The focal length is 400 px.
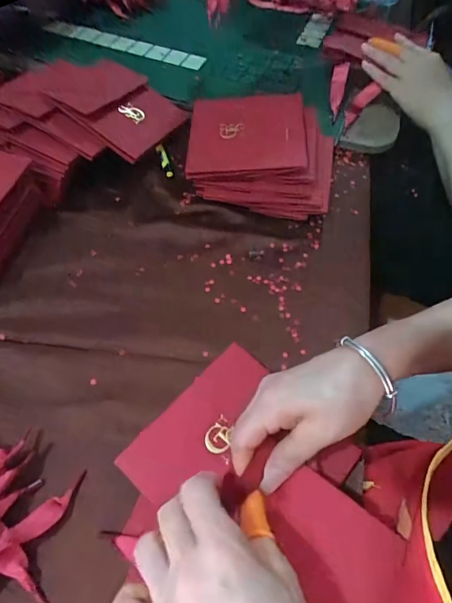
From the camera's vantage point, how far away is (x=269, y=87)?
0.618 m

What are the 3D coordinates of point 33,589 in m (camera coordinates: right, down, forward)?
(-0.134, 0.201, 0.281)

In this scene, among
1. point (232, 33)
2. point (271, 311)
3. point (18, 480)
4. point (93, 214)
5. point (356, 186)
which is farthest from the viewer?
point (232, 33)

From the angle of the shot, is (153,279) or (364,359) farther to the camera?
(153,279)

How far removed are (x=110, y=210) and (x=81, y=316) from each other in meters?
0.134

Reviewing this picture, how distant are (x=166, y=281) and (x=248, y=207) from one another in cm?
13.6

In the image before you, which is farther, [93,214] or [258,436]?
[93,214]

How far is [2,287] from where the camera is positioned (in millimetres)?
416

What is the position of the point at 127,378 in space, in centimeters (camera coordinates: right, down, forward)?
(-9.1, 7.1, 37.3)

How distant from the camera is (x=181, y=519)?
0.213m

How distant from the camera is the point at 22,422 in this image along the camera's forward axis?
346 millimetres

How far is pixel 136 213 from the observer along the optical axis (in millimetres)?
469

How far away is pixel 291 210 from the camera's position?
1.564ft

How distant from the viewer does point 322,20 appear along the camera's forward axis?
743mm

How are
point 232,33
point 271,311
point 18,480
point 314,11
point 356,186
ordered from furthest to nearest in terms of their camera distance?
point 314,11 → point 232,33 → point 356,186 → point 271,311 → point 18,480

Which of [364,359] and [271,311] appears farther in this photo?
[271,311]

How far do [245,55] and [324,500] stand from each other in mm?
594

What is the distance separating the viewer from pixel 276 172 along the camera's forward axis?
1.502 ft

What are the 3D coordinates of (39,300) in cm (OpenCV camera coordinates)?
(-19.1, -0.1, 41.3)

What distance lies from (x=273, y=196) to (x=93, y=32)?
1.473 feet

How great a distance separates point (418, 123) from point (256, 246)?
0.305 metres

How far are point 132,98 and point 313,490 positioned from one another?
489 mm

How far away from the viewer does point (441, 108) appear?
1.770 ft
